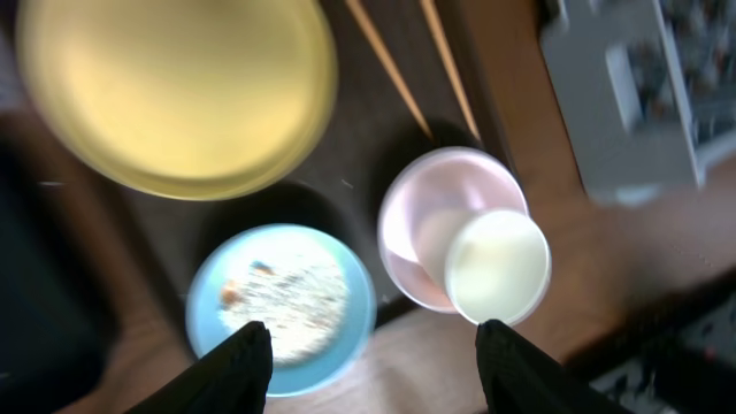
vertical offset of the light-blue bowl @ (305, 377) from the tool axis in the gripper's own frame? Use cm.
15.6 down
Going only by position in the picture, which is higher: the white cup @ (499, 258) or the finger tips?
The white cup @ (499, 258)
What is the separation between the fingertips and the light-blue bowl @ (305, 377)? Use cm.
20.0
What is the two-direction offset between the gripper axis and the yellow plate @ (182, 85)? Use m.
0.132 left, then 0.035 up
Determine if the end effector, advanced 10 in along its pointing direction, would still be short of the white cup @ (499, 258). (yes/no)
No
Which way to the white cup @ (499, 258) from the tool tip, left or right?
right
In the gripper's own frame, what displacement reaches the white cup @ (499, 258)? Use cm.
8.7 right, then 6.8 down, then 14.0 forward
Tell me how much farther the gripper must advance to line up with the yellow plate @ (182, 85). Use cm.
20.1
